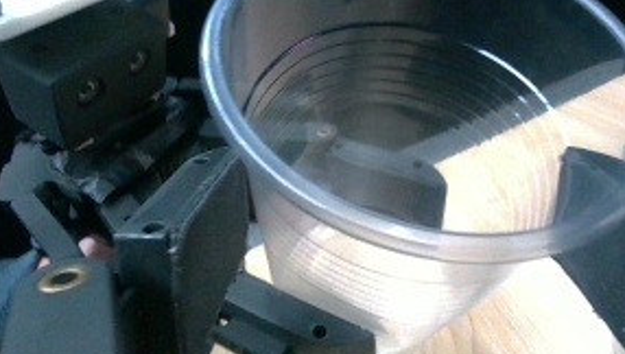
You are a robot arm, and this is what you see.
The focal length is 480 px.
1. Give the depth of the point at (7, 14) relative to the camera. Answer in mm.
128 mm
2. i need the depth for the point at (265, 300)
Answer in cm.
11.1 cm
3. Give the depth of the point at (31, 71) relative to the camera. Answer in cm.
13.9 cm
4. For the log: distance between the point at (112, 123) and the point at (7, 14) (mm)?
46 mm
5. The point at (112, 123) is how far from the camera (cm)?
16.5 cm
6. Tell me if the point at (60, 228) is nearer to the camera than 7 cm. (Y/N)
N
